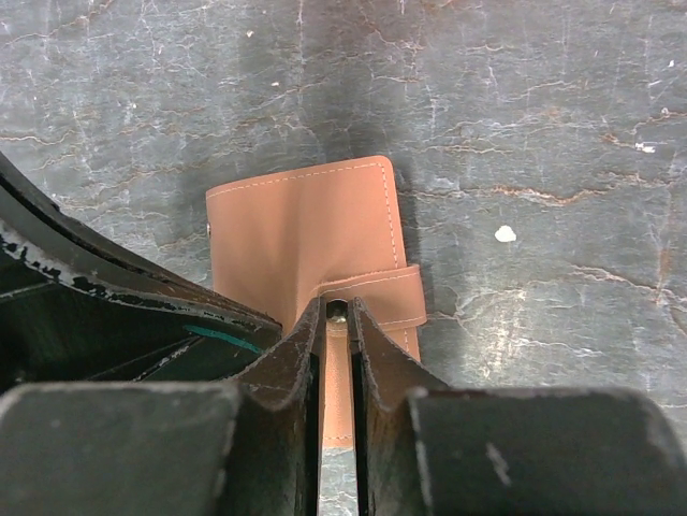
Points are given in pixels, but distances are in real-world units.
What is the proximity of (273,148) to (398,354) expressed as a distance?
0.12m

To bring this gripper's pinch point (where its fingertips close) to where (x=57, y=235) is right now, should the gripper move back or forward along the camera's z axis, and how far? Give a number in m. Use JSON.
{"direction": "back", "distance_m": 0.056}

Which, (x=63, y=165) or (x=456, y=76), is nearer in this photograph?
(x=456, y=76)

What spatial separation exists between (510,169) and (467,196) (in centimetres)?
1.8

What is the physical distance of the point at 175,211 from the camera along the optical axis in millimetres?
190

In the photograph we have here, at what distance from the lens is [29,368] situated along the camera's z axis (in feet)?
0.33

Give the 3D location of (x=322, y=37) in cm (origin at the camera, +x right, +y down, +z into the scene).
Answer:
(-0.8, -9.2, 17.4)

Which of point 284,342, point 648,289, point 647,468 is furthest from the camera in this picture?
point 648,289

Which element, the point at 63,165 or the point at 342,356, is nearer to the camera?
the point at 342,356

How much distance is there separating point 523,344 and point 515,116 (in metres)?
0.09

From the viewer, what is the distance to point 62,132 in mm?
204

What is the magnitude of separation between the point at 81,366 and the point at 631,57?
202 millimetres

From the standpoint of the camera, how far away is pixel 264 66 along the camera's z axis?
180mm

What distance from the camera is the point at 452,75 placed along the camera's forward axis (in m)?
0.16

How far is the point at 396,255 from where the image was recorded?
0.499ft

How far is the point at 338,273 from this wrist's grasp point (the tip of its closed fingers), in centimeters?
1.4

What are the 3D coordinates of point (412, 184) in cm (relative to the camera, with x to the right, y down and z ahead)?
(2.8, -3.0, 16.6)

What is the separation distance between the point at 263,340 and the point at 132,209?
9.8 cm

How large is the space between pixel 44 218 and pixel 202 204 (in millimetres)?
93

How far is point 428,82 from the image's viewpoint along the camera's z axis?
16.4cm

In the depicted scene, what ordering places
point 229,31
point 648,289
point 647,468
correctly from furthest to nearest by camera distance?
point 229,31 > point 648,289 > point 647,468

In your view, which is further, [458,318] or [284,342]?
[458,318]

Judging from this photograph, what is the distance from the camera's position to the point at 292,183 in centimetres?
16.1

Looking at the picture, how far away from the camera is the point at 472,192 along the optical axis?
16.1 centimetres

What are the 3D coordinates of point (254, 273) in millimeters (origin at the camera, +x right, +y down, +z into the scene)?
(-34, 6, 167)

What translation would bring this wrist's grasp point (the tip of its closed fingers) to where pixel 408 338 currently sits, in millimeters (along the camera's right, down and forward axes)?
(27, 11, 6)

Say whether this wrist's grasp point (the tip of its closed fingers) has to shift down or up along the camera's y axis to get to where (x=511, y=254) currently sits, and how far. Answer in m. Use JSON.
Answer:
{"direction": "up", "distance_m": 0.020}
